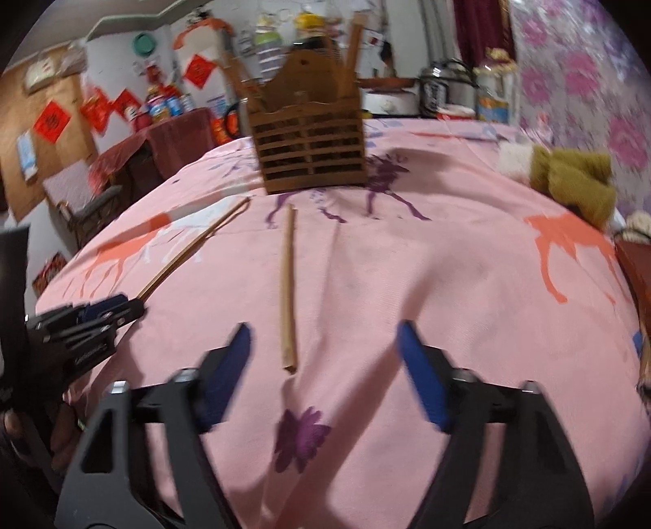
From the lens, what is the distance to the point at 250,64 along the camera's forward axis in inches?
76.64

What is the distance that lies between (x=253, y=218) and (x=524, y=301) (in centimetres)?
28.1

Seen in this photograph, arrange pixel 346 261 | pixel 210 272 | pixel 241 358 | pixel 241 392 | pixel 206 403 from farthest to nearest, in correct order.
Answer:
pixel 210 272
pixel 346 261
pixel 241 392
pixel 241 358
pixel 206 403

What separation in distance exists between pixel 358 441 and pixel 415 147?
0.46m

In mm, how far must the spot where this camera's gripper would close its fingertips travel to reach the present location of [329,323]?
22

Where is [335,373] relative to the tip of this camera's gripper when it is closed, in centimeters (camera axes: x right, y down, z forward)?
(0.4, 2.3, -0.7)

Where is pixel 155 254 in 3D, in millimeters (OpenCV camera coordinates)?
(-213, -7, 261)

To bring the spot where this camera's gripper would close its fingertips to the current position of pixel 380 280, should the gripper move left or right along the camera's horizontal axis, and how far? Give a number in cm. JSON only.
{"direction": "right", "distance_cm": 3.7}

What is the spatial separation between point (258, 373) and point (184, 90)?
3.26 m

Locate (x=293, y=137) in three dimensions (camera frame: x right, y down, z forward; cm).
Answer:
(-3.9, -15.1, 28.0)

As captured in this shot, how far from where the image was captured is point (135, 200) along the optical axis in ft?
5.77

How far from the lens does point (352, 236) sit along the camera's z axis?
0.22 m

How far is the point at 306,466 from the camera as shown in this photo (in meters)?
0.08

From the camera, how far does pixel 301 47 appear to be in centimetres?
25.9

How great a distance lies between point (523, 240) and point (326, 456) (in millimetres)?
221

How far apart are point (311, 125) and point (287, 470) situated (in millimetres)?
313

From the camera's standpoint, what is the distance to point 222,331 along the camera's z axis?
0.16 metres

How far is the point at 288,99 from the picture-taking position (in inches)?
11.45

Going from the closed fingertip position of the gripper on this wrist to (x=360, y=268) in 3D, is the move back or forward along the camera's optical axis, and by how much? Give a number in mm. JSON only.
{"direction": "forward", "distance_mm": 57}

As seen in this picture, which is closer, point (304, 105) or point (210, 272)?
point (210, 272)

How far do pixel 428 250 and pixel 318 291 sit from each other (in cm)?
9.0

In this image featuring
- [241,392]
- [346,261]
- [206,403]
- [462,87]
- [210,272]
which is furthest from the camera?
[462,87]

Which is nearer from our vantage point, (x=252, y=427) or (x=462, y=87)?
(x=252, y=427)

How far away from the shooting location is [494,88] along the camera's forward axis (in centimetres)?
51.4

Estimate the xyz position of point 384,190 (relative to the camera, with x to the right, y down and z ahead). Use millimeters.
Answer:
(70, -83, 284)

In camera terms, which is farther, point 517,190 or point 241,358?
point 517,190

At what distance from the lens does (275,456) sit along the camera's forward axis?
82mm
